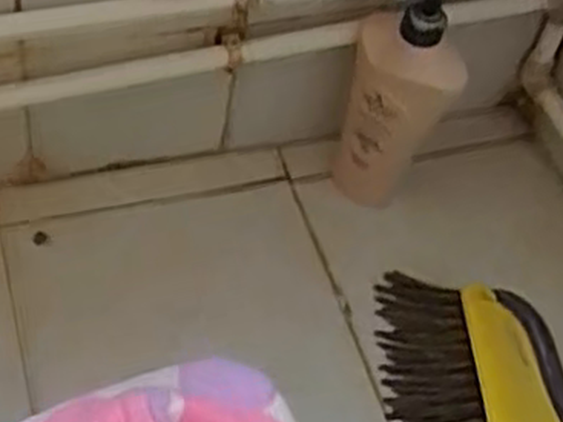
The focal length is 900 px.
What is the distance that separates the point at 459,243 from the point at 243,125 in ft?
0.825

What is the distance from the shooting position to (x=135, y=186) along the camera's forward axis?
0.915m

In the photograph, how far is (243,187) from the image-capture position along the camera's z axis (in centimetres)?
92.4

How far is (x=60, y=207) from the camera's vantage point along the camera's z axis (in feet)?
2.880

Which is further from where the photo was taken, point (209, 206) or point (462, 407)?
point (209, 206)

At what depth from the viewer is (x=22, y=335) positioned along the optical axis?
80.2 centimetres

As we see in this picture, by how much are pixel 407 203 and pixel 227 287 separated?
0.727 ft

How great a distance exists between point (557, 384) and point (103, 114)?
0.461 metres

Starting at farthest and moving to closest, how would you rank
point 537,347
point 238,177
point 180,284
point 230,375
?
point 238,177, point 180,284, point 537,347, point 230,375

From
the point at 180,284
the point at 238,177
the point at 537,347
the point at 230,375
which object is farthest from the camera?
the point at 238,177

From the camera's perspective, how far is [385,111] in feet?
2.666

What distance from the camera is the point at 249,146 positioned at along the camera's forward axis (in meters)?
0.954

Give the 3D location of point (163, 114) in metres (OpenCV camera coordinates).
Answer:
(-0.116, -0.095, 0.877)

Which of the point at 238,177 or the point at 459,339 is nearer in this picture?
the point at 459,339

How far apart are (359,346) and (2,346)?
328 mm

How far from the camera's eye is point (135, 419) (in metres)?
0.531

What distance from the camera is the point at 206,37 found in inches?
31.15

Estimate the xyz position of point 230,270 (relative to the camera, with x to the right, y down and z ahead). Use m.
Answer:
(-0.049, 0.058, 0.874)

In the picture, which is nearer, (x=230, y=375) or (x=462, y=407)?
(x=230, y=375)

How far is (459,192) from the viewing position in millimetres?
991

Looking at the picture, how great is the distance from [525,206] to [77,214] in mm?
470

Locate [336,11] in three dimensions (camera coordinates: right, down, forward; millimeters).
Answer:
(48, -177, 809)

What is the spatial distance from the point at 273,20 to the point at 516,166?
1.161ft
